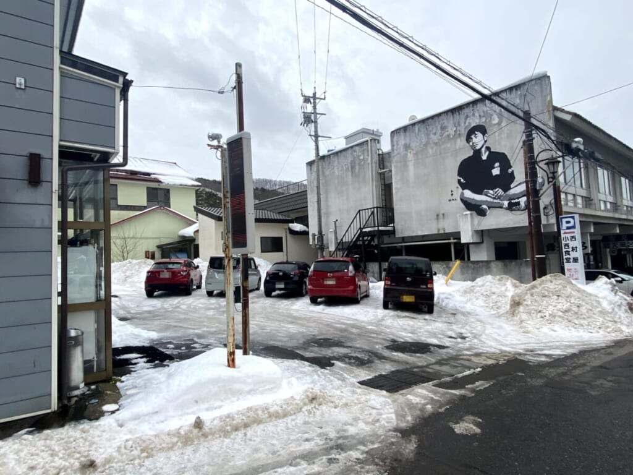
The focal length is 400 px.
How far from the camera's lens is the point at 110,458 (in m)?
3.53

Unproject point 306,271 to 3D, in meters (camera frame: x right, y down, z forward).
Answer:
(-0.40, 1.44, 16.77)

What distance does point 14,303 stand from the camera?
4.26 meters

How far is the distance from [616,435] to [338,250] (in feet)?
66.1

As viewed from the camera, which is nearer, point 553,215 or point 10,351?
point 10,351

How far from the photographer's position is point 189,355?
712cm

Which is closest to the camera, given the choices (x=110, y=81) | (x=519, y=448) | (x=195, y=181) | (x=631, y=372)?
(x=519, y=448)

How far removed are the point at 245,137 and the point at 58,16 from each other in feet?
8.52

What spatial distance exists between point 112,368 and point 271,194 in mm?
49949

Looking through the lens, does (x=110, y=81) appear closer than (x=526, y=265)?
Yes

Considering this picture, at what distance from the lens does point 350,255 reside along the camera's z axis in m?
22.0

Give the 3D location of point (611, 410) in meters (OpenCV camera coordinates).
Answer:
(3.43, 2.01, 4.64)

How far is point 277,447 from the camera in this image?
378 centimetres

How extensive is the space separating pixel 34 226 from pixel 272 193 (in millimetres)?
51386

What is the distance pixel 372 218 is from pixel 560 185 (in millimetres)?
9219

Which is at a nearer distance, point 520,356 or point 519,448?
point 519,448

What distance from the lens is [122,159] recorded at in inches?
213

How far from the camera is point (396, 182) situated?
21359mm

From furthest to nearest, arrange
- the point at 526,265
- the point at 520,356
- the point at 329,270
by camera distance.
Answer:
1. the point at 526,265
2. the point at 329,270
3. the point at 520,356

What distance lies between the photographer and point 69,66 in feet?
16.1

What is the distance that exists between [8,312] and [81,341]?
98cm

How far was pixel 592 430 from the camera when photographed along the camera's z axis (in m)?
4.08

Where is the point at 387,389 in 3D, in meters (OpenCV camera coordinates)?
(0.98, 2.09, 5.50)
